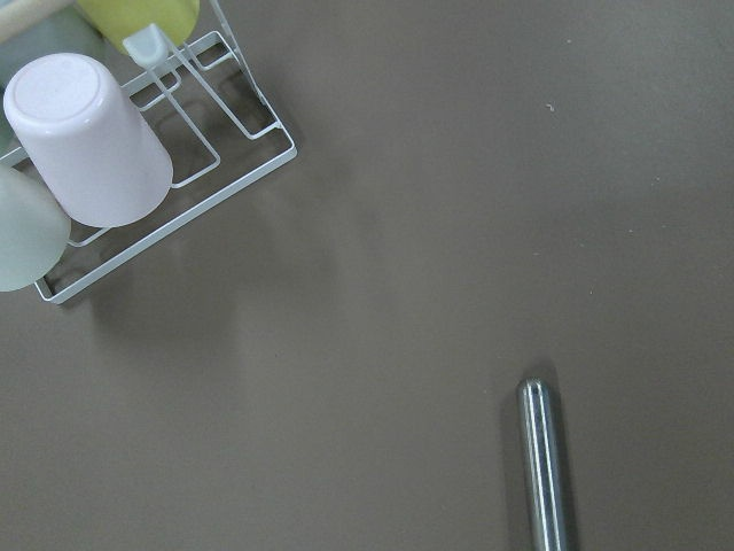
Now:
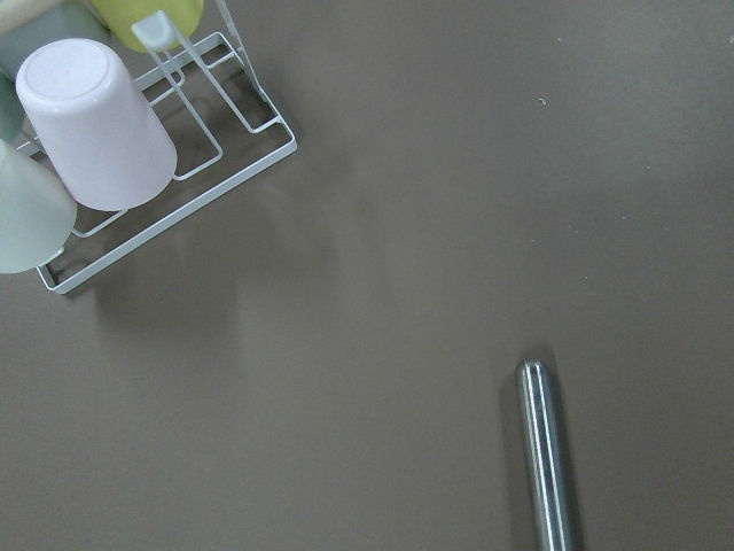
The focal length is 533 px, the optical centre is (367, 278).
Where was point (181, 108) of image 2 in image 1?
[175, 114]
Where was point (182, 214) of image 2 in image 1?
[180, 222]
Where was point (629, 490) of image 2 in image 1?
[628, 510]
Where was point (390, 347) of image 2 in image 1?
[390, 362]
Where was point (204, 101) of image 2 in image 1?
[200, 103]
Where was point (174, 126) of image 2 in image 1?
[169, 130]
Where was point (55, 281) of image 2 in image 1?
[52, 291]
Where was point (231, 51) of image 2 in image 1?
[228, 51]
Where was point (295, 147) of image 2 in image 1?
[295, 153]
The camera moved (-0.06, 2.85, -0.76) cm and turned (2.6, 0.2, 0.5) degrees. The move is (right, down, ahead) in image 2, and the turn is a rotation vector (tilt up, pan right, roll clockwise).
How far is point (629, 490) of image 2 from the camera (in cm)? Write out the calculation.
Match in image 1: (628, 510)
Lens distortion: small
Corrected for the turn = (628, 510) rotated by (-2.6, -0.2, -0.5) degrees = (633, 537)
Shift in y = 537 - 490 = 47 px
Pixels from centre = 537 - 278 = 259 px
Depth = (focal length × move down - pixels from centre × move ahead) / shift = (533 × 2.85 - 259 × (-0.76)) / 47 = (1519.05 - (-196.84)) / 47 = 1715.89 / 47 = 36.5 cm
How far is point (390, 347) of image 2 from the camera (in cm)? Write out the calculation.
Match in image 1: (390, 362)
Lens distortion: small
Corrected for the turn = (390, 362) rotated by (-2.6, -0.2, -0.5) degrees = (389, 387)
Shift in y = 387 - 347 = 40 px
Pixels from centre = 387 - 278 = 109 px
Depth = (focal length × move down - pixels from centre × move ahead) / shift = (533 × 2.85 - 109 × (-0.76)) / 40 = (1519.05 - (-82.84)) / 40 = 1601.89 / 40 = 40.0 cm
